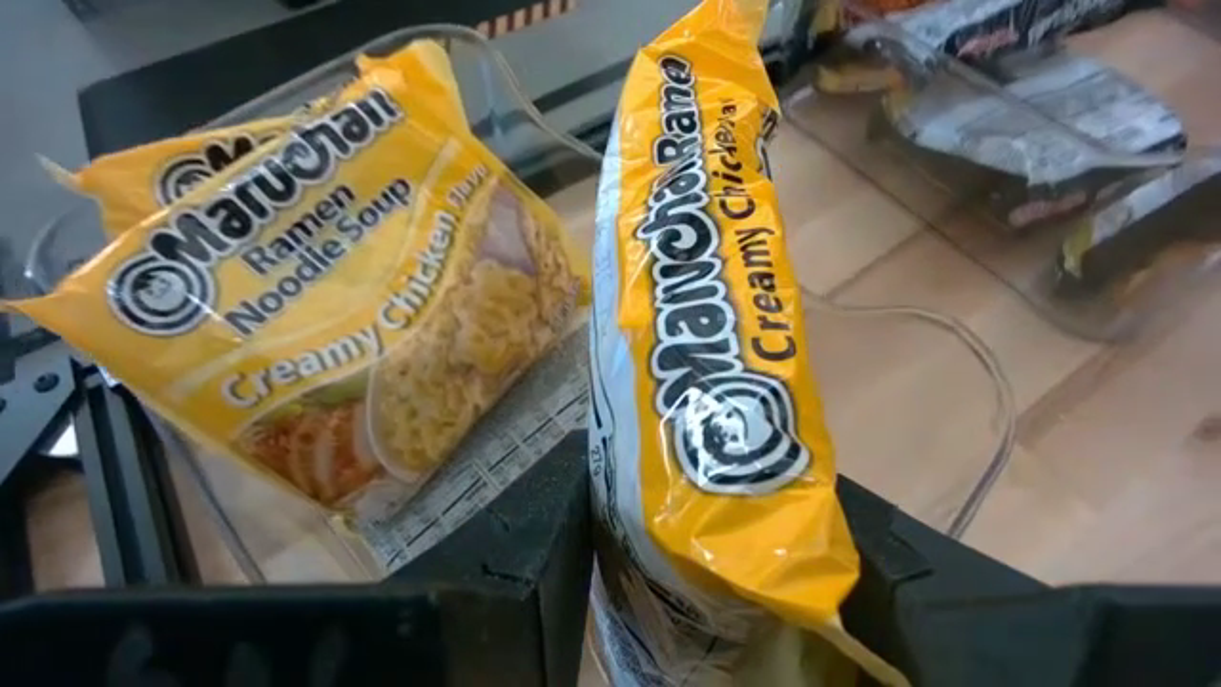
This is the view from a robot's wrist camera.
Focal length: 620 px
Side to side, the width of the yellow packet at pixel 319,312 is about 5.1 inches.
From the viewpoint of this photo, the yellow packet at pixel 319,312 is 7.1 inches away.
